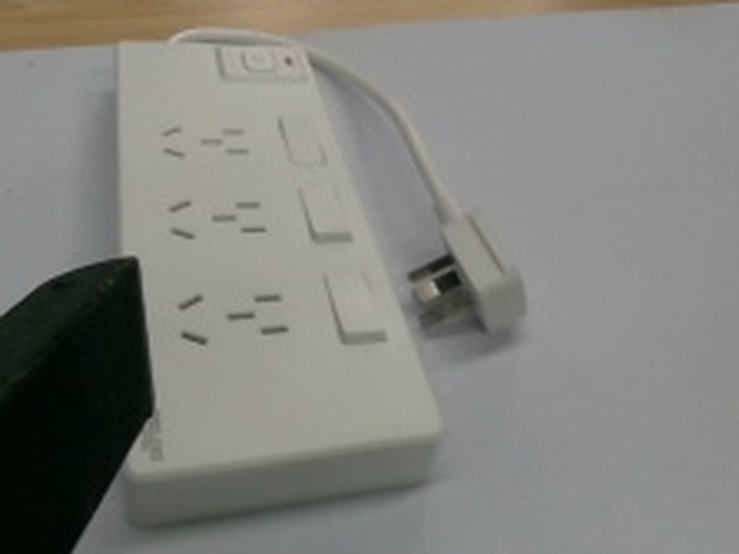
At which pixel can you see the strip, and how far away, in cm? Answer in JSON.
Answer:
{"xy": [260, 273], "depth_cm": 23.4}

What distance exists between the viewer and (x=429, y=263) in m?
0.289

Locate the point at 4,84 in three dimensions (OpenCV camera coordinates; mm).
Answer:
(-163, -86, 320)

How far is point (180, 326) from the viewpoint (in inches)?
8.43

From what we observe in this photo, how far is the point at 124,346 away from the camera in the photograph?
9.1 centimetres

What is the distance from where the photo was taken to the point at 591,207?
1.101 ft

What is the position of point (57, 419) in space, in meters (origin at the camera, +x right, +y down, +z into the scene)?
(-0.033, 0.015, 0.076)

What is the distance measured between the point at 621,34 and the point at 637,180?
0.566ft

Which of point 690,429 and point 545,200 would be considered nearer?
point 690,429

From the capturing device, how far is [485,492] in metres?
0.222

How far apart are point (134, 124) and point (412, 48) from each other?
19.4cm

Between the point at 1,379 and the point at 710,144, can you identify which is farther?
the point at 710,144

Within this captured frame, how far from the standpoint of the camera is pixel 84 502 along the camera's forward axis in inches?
3.26

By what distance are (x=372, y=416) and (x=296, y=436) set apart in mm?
22

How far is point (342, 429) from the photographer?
19.8 centimetres

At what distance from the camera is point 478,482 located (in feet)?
0.736

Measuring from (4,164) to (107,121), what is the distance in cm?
4.9
